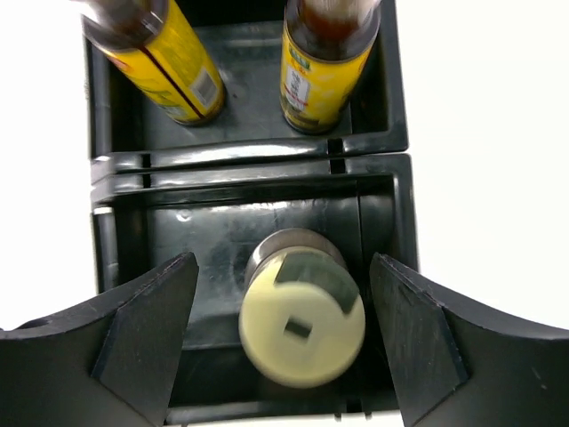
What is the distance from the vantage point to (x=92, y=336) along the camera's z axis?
0.232 feet

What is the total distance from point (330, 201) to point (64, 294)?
0.194m

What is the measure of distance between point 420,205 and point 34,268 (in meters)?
0.270

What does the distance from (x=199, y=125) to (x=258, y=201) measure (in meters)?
0.065

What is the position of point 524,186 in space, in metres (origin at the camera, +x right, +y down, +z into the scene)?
(0.167, -0.018, 0.237)

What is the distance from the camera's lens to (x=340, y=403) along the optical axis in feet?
0.527

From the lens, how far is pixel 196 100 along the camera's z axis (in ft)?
0.656

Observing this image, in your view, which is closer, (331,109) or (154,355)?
(154,355)

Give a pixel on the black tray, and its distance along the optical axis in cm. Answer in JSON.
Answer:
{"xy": [391, 116], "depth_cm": 16.2}

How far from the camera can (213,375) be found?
0.191m

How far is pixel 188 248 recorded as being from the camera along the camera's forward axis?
0.237 m

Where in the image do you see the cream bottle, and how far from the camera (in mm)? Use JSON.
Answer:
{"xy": [302, 325], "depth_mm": 128}

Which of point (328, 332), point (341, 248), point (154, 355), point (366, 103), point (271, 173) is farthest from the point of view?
point (341, 248)

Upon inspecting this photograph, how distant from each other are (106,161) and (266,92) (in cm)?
11.9

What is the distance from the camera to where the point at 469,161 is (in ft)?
0.782

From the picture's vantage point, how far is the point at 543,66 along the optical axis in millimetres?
240

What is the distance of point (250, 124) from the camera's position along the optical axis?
0.785 ft

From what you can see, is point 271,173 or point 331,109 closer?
point 271,173

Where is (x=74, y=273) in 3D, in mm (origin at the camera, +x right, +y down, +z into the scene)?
(-143, 42, 240)
